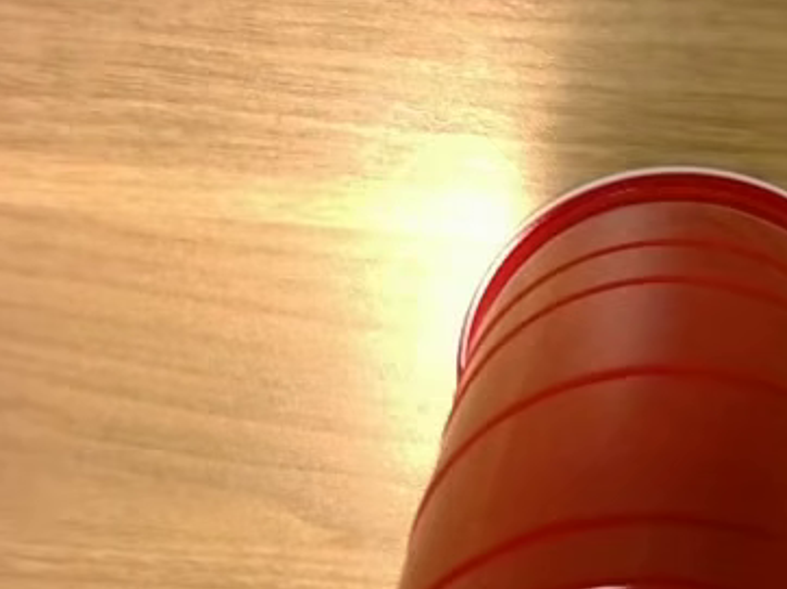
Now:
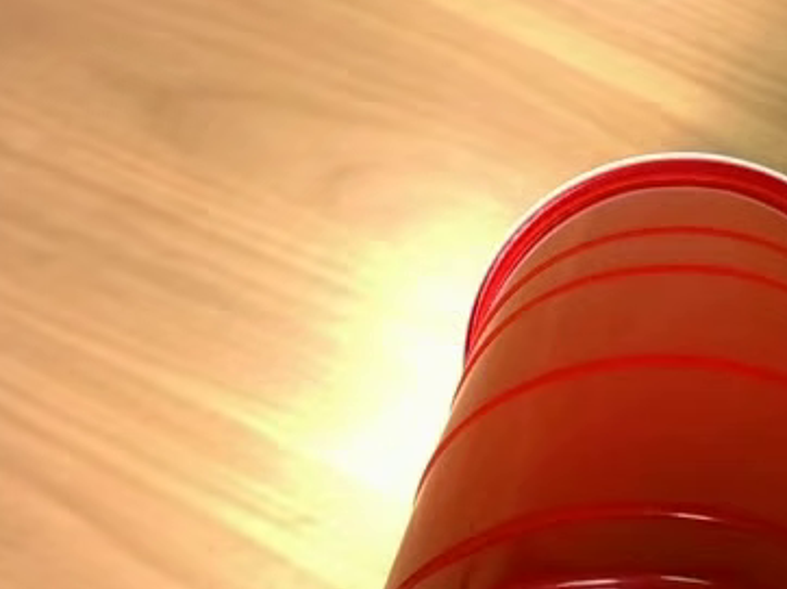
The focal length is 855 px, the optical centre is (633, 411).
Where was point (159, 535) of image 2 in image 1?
out of view
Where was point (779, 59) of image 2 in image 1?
[90, 62]
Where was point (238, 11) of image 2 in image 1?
out of view
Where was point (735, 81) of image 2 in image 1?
[55, 122]
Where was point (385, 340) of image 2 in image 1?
out of view
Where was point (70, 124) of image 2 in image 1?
out of view
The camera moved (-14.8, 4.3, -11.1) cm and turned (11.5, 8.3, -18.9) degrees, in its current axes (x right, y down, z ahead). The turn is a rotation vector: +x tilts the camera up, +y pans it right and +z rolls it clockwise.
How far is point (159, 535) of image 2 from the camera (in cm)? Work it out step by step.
Match in image 1: out of view, so can't triangulate
Depth ≈ 31.4 cm
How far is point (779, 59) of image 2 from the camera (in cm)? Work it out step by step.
Match in image 1: (90, 62)
Lens distortion: too large to triangulate
Depth ≈ 26.7 cm
